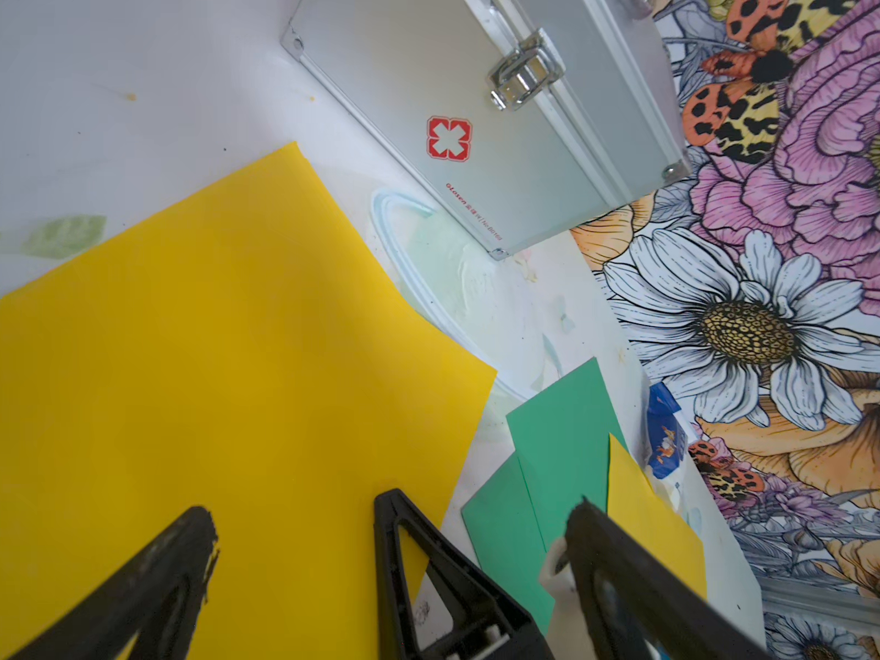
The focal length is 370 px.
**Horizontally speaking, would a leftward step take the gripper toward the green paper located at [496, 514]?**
no

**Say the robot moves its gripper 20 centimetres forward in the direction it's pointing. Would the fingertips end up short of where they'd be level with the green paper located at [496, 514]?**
no

